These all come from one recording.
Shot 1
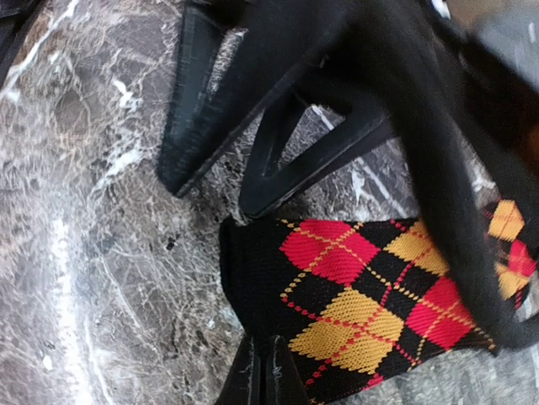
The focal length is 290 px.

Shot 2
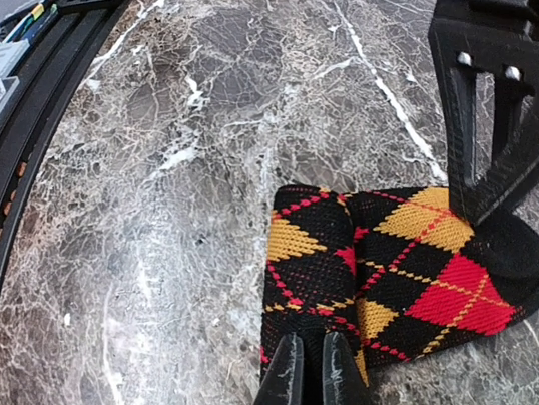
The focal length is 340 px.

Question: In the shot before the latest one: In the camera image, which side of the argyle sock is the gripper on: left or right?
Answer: left

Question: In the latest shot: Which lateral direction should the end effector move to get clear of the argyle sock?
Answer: left

